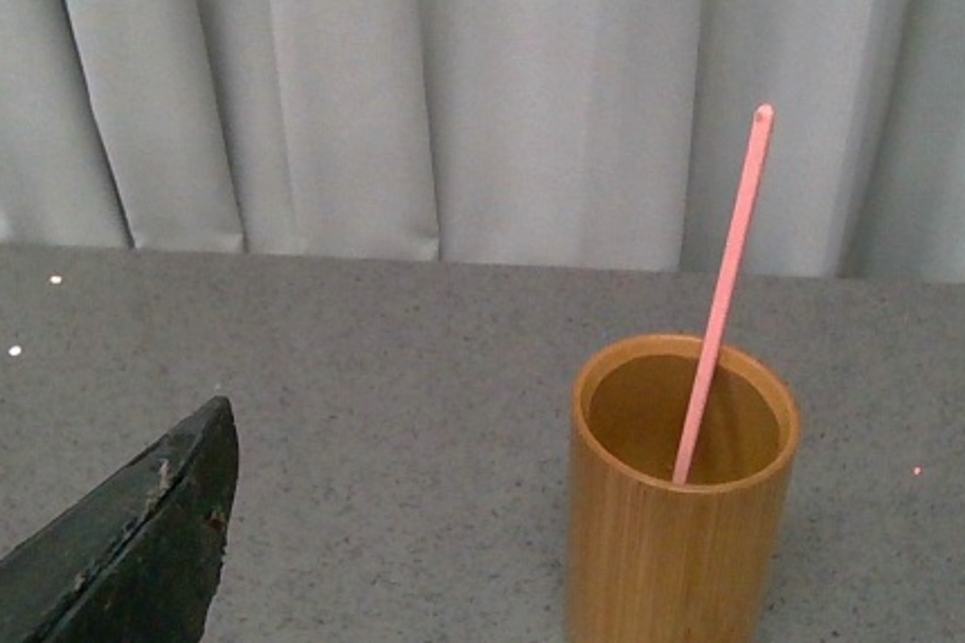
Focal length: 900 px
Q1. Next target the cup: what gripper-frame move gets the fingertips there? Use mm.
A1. 47 millimeters to the right, 188 millimeters down, 134 millimeters forward.

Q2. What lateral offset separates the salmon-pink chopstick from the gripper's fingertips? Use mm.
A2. 85 millimeters to the right.

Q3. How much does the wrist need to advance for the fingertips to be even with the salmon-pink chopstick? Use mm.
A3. Approximately 233 millimeters.

